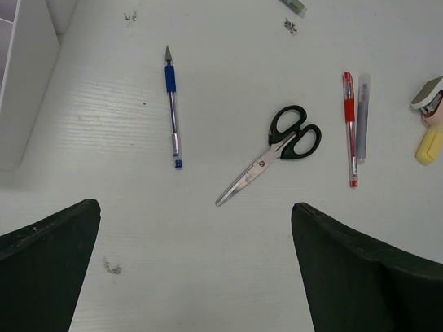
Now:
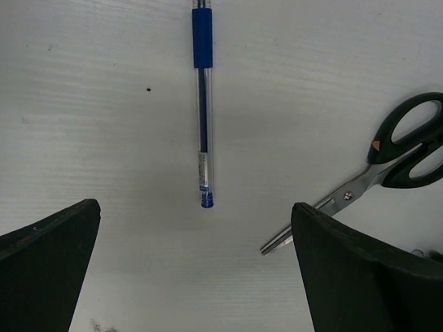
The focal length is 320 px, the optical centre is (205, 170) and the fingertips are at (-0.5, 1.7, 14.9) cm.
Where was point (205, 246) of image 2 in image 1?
[179, 196]
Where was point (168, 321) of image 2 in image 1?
[158, 261]
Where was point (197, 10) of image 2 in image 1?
[167, 66]
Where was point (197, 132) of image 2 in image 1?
[170, 125]
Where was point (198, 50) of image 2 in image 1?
[168, 84]
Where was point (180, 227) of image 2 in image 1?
[163, 182]
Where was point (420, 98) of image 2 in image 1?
[287, 108]
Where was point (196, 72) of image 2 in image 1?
[168, 95]
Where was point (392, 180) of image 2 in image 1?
[285, 154]
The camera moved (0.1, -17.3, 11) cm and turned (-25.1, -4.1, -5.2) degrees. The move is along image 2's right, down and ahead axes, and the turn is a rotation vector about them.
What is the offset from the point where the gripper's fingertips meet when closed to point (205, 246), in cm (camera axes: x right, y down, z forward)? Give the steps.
Same point in image 1: (179, 196)
Lens distortion: small
Corrected for the turn = (179, 196) rotated by (25.1, 4.1, 5.2) degrees = (206, 49)
Disparity in y = 49 - 246 = -197 px
Pixels from centre = 49 - 170 = -121 px
Depth = (focal length * move down - pixels from centre * move ahead) / disparity = (320 * (-17.3) - (-121) * 11) / (-197) = (-5536 - (-1331)) / (-197) = -4205 / (-197) = 21.3 cm
Right of the camera = (x - centre x) * depth / focal length = (205 - 205) * 21.3 / 320 = 0.0 cm
Down from the camera = (y - centre y) * depth / focal length = (246 - 170) * 21.3 / 320 = 5.1 cm
Offset = (right, down, depth) - fingertips = (0.0, 5.1, 21.3) - (-0.5, 1.7, 14.9) = (0.5, 3.4, 6.4) cm
Between the fingers? no
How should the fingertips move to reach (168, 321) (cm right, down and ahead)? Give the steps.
Same point in image 1: (158, 261)
Lens distortion: small
Corrected for the turn = (158, 261) rotated by (25.1, 4.1, 5.2) degrees = (181, 115)
Disparity in y = 115 - 321 = -206 px
Pixels from centre = 115 - 170 = -55 px
Depth = (focal length * move down - pixels from centre * move ahead) / disparity = (320 * (-17.3) - (-55) * 11) / (-206) = (-5536 - (-605)) / (-206) = -4931 / (-206) = 23.9 cm
Right of the camera = (x - centre x) * depth / focal length = (168 - 205) * 23.9 / 320 = -2.8 cm
Down from the camera = (y - centre y) * depth / focal length = (321 - 170) * 23.9 / 320 = 11.3 cm
Offset = (right, down, depth) - fingertips = (-2.8, 11.3, 23.9) - (-0.5, 1.7, 14.9) = (-2.3, 9.6, 9.0) cm
Between the fingers? no
